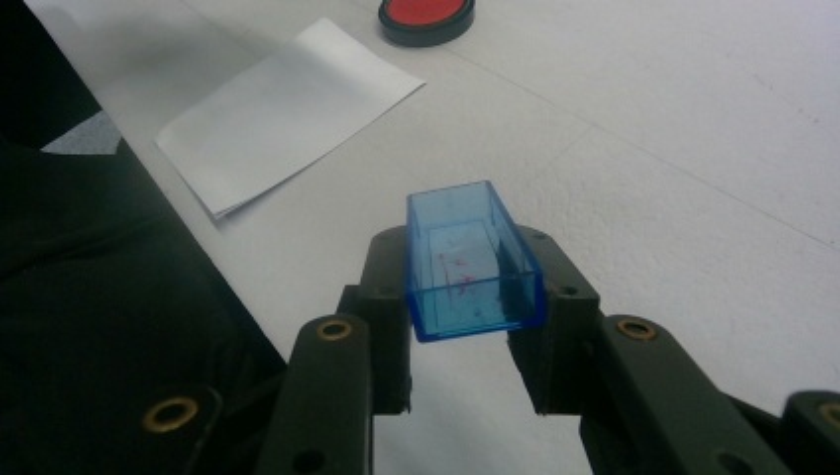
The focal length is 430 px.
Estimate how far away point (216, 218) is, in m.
0.239
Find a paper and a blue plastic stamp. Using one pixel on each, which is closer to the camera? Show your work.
Paper: at (308, 97), depth ≈ 28.2 cm
Blue plastic stamp: at (474, 289), depth ≈ 7.7 cm
Comparison: 7.7 < 28.2
Answer: blue plastic stamp
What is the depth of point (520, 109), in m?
0.252
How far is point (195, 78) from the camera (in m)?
0.314
